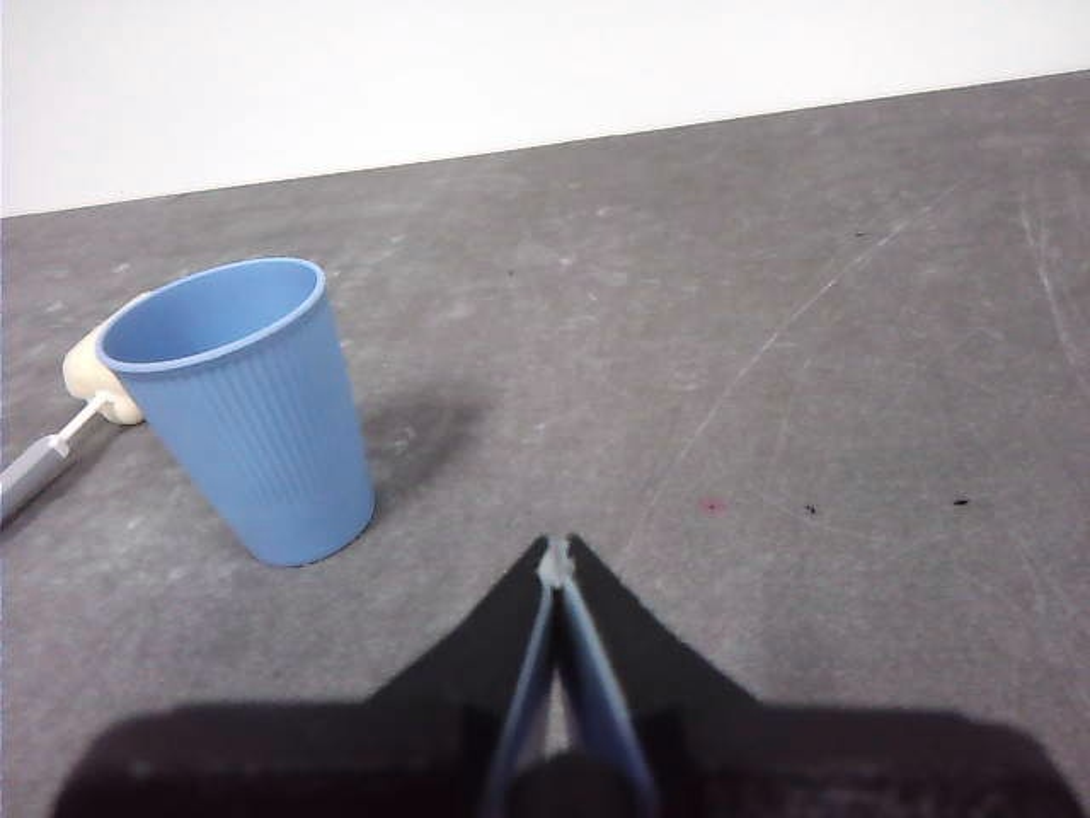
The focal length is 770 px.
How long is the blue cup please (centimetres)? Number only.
12.0
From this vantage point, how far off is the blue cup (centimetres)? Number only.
25.1
